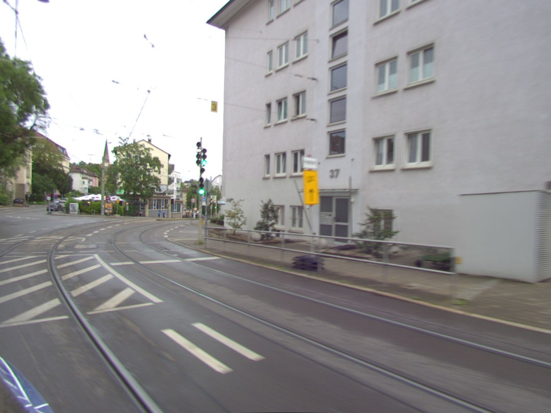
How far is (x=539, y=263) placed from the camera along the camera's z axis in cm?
672

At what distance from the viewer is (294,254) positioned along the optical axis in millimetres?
11356

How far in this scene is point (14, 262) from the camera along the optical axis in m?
9.91

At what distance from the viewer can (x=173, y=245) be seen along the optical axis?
15738 mm

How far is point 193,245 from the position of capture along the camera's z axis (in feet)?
51.1

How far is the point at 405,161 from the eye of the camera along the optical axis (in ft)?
40.2

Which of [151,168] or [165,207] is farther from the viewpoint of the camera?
[165,207]

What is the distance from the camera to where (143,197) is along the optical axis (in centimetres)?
6516

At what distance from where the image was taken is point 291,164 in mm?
17504

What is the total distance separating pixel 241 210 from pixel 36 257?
11.7 metres

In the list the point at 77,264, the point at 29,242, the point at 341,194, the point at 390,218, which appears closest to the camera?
the point at 77,264

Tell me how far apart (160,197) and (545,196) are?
7328 centimetres

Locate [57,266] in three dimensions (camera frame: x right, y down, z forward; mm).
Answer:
(-5700, 1526, 9187)

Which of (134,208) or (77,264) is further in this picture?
(134,208)

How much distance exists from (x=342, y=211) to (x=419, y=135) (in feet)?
14.0

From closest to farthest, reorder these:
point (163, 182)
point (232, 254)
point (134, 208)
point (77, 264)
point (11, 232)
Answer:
point (77, 264), point (232, 254), point (11, 232), point (134, 208), point (163, 182)

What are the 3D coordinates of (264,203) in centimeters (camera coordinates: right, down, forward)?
(-53, -14, 1657)

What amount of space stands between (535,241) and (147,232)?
24045mm

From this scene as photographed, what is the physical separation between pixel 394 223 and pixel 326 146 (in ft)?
15.8

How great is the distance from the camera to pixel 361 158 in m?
13.8

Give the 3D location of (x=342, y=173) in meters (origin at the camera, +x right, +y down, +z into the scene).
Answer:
(2.85, -1.39, 14.58)

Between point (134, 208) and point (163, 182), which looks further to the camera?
point (163, 182)

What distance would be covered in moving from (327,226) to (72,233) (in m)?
16.4
